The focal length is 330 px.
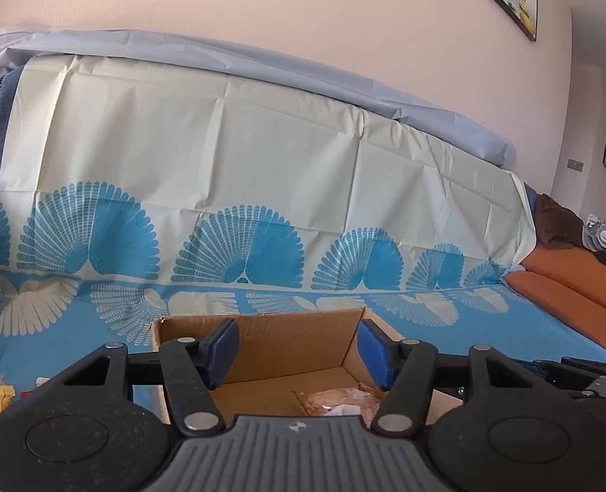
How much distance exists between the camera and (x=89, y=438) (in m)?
0.046

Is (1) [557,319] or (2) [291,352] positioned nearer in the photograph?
(2) [291,352]

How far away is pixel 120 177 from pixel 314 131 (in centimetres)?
39.3

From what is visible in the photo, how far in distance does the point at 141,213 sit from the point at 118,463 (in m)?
0.544

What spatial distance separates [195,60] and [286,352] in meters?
0.522

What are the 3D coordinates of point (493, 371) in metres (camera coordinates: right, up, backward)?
(0.055, -0.036, -0.078)

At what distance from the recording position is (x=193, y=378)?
0.076m

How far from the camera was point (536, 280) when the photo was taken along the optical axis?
1.032 meters

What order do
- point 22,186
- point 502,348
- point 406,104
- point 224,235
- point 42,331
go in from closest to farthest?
point 42,331, point 22,186, point 224,235, point 502,348, point 406,104

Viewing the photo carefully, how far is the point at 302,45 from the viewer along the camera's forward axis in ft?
2.368

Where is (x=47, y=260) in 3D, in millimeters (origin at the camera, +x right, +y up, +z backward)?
(-416, -23, -416)

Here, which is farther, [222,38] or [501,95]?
[501,95]

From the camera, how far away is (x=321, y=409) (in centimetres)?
33.4

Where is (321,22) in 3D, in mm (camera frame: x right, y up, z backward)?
(51, 587, -719)

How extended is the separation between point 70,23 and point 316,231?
0.743 m

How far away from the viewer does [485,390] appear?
66 millimetres

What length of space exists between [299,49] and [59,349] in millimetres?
807

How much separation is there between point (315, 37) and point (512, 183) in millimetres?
926

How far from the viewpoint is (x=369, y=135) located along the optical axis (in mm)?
727

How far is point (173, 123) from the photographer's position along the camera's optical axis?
0.518m

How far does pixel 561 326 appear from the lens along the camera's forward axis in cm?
83.3

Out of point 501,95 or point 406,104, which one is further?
point 501,95

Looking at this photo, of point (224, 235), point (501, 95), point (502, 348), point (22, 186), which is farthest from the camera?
point (501, 95)
